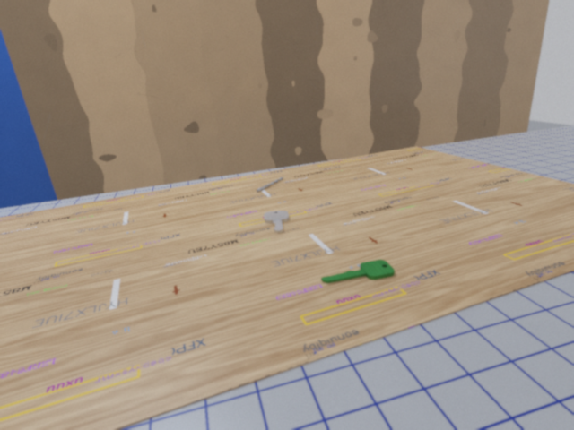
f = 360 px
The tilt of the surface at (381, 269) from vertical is 88°.
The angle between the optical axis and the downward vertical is 68°.
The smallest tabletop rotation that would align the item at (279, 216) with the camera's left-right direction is 85°.
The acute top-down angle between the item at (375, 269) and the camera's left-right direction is 13°.
